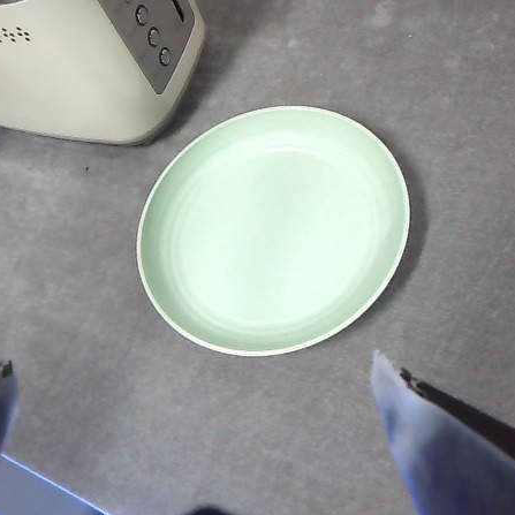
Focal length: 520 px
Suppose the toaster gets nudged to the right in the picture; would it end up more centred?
yes

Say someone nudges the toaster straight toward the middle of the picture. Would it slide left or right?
right

